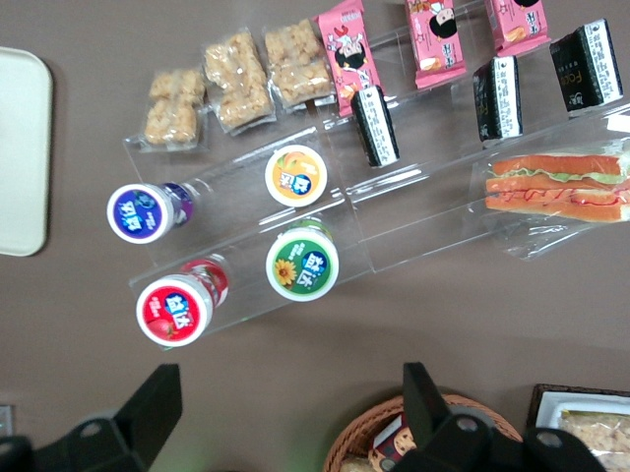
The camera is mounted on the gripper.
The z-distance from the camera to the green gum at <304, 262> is 28.4 centimeters.
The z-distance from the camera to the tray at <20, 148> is 49.8 centimeters.
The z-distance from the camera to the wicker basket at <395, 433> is 48.1 centimeters.
